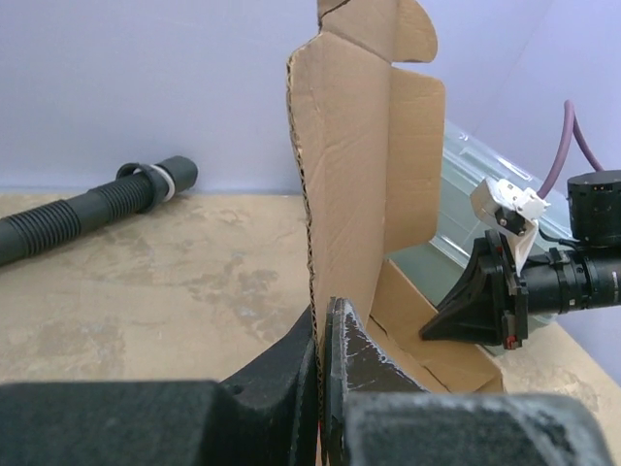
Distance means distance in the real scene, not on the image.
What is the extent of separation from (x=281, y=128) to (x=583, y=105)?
1.858 ft

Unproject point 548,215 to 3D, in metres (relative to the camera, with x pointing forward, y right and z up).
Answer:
(0.546, 0.331, 0.025)

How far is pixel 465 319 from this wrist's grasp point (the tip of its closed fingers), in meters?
0.295

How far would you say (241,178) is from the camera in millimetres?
742

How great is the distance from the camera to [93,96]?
0.560 m

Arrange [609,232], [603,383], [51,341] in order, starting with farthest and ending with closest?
[603,383] > [51,341] > [609,232]

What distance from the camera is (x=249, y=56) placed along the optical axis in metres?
0.610

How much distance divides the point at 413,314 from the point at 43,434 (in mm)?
420

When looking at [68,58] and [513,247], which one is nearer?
[513,247]

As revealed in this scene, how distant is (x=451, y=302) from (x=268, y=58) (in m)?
0.442

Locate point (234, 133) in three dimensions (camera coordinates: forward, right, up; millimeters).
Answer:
(680, -119, 158)

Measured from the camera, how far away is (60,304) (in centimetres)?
45.9

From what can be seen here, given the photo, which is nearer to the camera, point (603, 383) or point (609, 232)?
point (609, 232)

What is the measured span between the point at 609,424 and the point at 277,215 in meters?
0.610

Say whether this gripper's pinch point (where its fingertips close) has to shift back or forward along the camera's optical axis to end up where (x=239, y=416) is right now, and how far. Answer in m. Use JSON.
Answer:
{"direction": "back", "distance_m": 0.105}

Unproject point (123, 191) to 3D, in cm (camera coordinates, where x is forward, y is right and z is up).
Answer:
(55.6, -23.6, 5.2)

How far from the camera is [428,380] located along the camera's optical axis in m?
0.433

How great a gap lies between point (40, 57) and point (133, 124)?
0.410 feet

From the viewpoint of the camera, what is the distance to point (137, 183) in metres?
0.572

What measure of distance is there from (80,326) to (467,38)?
758mm

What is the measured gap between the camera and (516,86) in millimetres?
846

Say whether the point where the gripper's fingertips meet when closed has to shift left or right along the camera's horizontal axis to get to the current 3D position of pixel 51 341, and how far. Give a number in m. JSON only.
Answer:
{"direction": "left", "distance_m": 0.256}

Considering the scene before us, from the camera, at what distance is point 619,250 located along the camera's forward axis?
334 millimetres

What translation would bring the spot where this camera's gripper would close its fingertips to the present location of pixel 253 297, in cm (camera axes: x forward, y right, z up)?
(40.2, -8.0, -5.8)

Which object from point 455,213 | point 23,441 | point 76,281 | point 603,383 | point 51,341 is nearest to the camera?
point 23,441

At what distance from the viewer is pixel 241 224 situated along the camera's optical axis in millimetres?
656

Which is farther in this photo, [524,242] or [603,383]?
[603,383]
